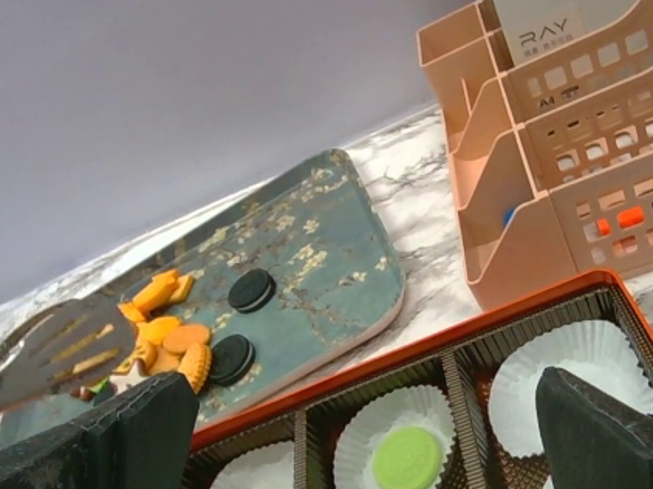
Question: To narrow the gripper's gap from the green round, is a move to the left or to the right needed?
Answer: right

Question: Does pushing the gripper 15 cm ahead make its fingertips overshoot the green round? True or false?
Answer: true

